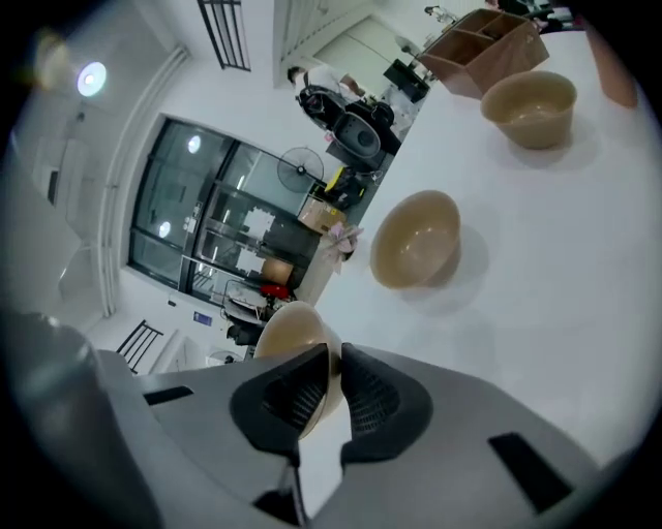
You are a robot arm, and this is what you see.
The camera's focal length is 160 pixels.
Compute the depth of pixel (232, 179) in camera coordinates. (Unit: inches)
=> 103.2
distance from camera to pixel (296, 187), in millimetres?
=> 2816
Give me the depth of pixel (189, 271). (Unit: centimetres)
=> 287.9
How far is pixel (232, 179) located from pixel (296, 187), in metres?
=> 1.392
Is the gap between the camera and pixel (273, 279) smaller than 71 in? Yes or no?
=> no
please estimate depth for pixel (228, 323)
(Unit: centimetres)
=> 327.4
